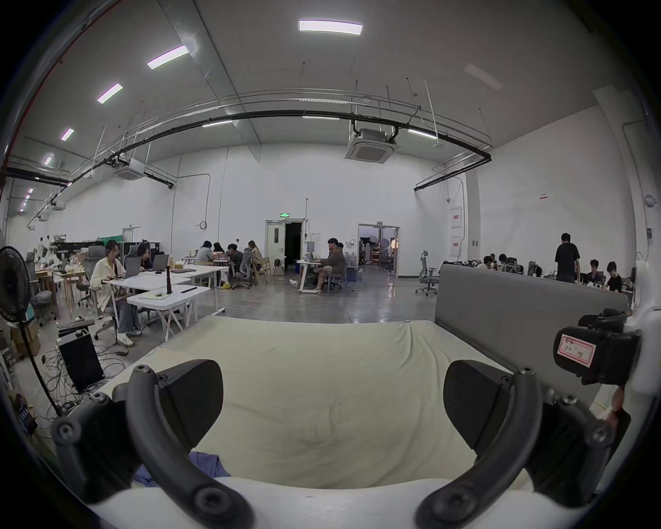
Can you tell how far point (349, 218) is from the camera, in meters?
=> The range from the camera to point (349, 218) is 7.351 m.
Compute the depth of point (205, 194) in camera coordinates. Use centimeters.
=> The range from the camera to point (205, 194) is 678.0 cm.
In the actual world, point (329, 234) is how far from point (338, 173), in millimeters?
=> Taking depth into account, point (329, 234) and point (338, 173) are 2454 mm apart.
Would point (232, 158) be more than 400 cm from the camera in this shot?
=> Yes.
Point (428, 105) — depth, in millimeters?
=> Along the camera's viewing axis, point (428, 105) is 3686 mm out.
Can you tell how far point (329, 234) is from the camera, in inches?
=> The camera sees point (329, 234) at a depth of 289.4 in.
